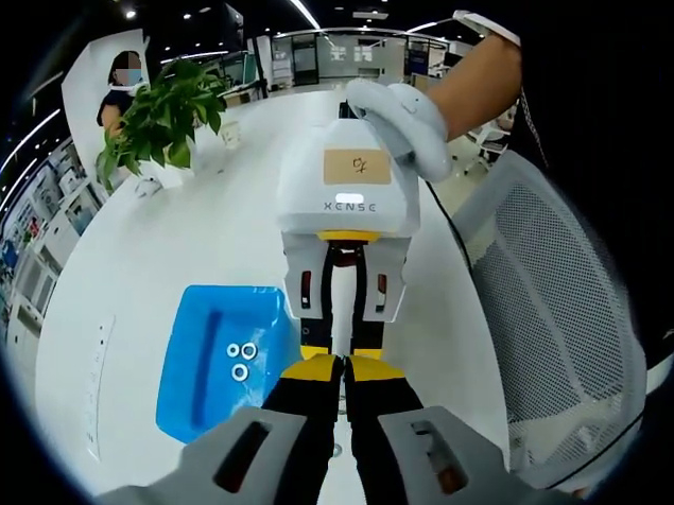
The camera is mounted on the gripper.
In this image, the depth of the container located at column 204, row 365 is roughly 198 millimetres.
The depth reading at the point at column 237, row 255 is 309 millimetres.
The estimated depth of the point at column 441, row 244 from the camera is 303 millimetres.
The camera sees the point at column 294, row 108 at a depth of 913 millimetres.
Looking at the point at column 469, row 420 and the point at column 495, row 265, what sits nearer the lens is the point at column 469, row 420.
